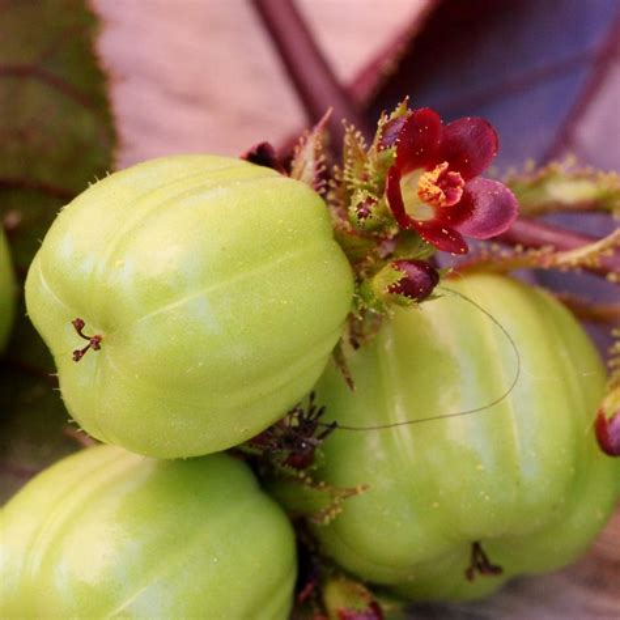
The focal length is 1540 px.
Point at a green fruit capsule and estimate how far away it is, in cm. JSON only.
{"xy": [189, 302], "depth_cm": 5.9}
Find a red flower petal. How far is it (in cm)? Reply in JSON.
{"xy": [483, 209], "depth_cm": 6.4}
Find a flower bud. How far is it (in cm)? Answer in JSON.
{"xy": [406, 281], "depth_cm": 6.1}
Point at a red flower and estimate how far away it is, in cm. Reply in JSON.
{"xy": [446, 179], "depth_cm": 6.4}
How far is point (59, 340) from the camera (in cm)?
6.2
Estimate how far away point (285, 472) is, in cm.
6.9
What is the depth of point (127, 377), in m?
0.059
